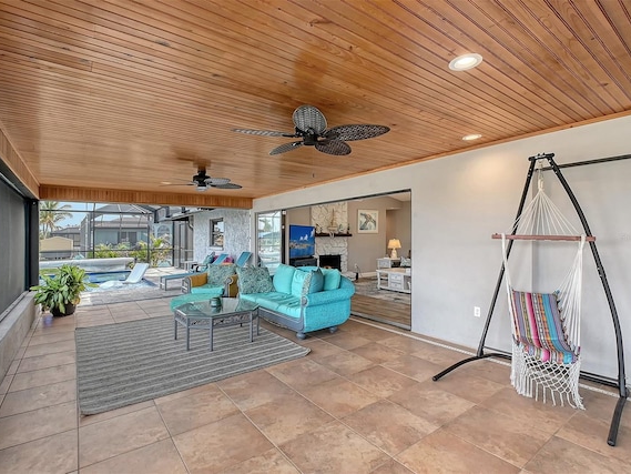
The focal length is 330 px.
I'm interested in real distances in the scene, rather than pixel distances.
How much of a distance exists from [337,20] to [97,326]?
5.14 m

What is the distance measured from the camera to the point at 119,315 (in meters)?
5.50

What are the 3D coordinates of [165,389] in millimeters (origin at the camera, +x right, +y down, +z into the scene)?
(-1307, 1324, 2875)

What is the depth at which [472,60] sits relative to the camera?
6.73 ft

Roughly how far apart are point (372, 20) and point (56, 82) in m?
2.13

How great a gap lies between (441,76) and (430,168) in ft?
7.56

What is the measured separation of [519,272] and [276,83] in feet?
10.3

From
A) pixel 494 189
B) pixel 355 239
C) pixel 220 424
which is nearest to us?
pixel 220 424

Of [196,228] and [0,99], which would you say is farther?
[196,228]

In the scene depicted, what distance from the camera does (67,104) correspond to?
2.62m

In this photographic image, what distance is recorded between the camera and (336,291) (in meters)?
4.50

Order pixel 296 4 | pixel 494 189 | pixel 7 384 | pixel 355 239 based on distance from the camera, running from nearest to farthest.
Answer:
pixel 296 4, pixel 7 384, pixel 494 189, pixel 355 239

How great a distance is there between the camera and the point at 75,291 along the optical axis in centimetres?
541

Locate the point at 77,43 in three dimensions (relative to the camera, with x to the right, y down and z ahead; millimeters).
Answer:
(-1298, -1049, 1778)

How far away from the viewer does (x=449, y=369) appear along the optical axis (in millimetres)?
3170

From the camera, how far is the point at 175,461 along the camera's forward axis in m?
1.97

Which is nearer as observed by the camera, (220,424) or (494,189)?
(220,424)

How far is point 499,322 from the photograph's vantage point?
12.4 feet

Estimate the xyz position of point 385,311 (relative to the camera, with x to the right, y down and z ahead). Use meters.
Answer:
(1.20, 1.29, 5.84)

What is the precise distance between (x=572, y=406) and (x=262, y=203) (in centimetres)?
695

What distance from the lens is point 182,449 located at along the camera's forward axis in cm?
209

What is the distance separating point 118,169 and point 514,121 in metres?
5.18
